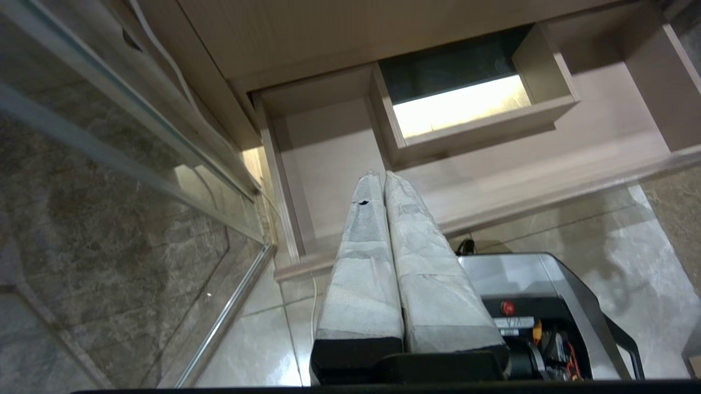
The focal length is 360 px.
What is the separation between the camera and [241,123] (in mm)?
782

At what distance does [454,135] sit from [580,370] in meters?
0.588

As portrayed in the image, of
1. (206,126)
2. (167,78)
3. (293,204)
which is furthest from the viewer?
(293,204)

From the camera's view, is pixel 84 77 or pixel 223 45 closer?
pixel 84 77

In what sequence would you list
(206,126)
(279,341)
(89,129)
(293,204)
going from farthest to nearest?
(279,341), (293,204), (206,126), (89,129)

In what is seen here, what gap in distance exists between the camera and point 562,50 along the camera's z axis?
91.6 centimetres

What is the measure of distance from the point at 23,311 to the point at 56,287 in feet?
0.283

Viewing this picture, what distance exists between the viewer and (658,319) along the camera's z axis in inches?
39.88

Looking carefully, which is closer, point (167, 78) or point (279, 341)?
point (167, 78)

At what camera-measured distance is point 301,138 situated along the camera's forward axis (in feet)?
2.803

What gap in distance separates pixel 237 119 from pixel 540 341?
0.891 meters

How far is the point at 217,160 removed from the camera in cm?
76.0

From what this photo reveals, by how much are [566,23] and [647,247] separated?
0.720 meters

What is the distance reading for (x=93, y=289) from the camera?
39.51 inches

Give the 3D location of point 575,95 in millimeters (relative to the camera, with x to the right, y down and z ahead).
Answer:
(488, -235, 755)

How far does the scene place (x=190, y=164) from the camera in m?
0.623

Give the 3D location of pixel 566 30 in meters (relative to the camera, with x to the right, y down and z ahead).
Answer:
(0.521, -0.419, 0.839)

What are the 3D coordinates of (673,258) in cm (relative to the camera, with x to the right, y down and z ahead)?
(97.5, 16.3, 105.2)

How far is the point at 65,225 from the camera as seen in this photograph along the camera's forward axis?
105.6cm

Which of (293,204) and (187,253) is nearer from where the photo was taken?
(293,204)

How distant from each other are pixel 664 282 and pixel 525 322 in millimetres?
602

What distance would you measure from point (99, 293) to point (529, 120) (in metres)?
1.224

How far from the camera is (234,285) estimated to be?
99.7 centimetres
